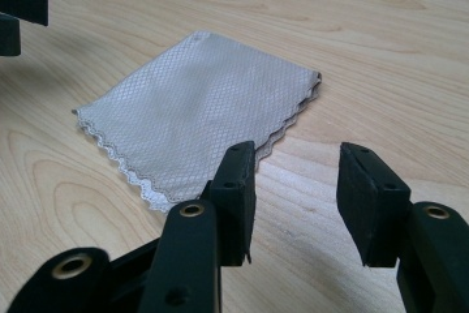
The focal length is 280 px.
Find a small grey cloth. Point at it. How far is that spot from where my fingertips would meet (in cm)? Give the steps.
Where the fingertips would meet: pixel (296, 172), depth ≈ 11.2 cm
Small grey cloth: pixel (216, 95), depth ≈ 20.0 cm
Forward = object depth − fingertip depth = 20.0 − 11.2 = 8.8 cm
Right of the fingertips ≈ -4.9 cm
Down from the fingertips ≈ -4.9 cm
Distance = √(forward² + right² + down²) = √(8.8² + (-4.9)² + (-4.9)²) = 11.2 cm
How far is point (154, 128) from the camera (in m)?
0.188
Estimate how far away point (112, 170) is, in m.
0.172
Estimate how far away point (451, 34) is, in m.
0.216
